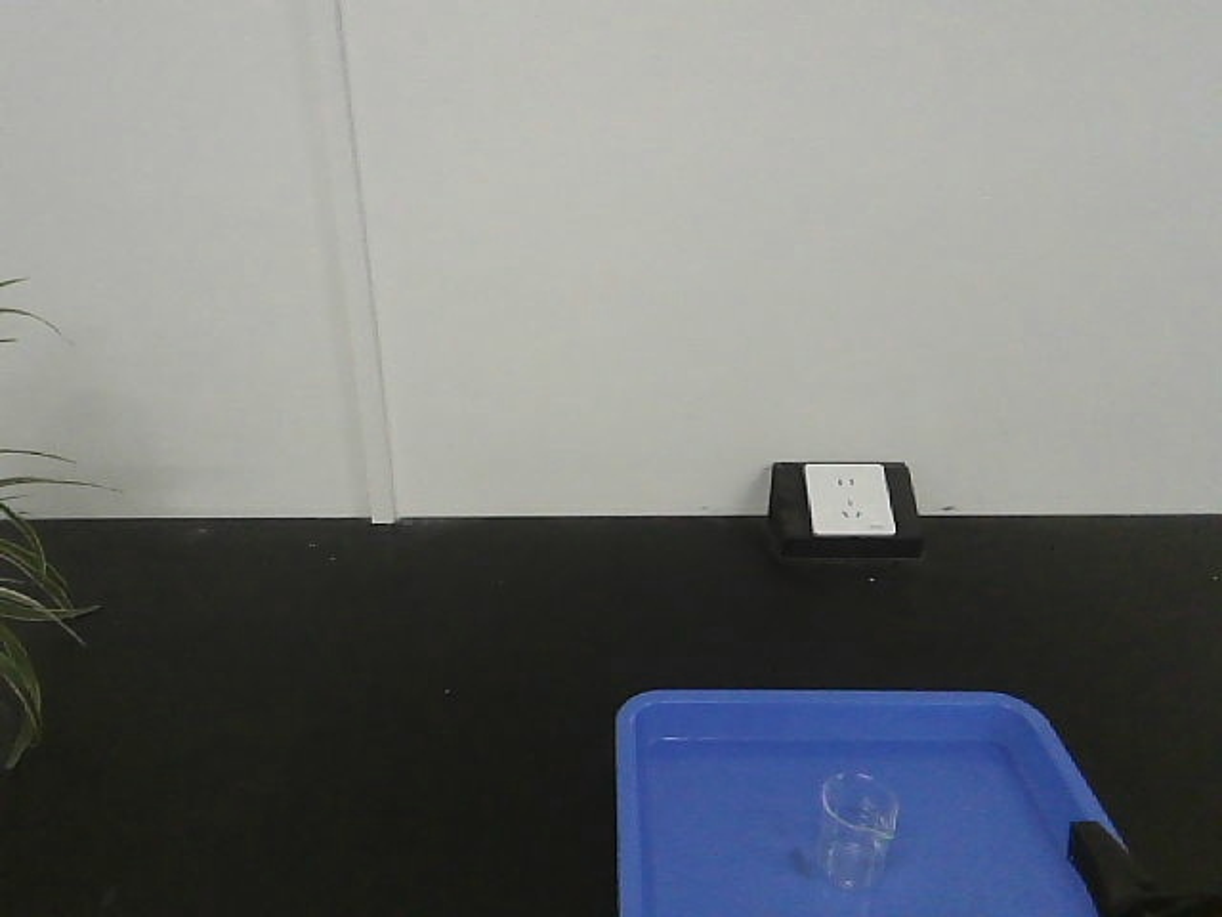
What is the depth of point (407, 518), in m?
1.058
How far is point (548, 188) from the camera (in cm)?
91.5
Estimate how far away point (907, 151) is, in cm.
91.2
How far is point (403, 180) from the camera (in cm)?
91.1
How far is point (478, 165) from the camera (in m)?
0.904
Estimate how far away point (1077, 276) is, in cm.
96.3
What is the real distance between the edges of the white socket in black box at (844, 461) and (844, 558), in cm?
10.9
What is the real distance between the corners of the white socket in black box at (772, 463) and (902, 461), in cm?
14.4
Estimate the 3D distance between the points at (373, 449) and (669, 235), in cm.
38.9
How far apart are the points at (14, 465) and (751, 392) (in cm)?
81.0
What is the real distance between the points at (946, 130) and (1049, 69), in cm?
10.3
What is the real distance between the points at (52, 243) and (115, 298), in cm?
7.5
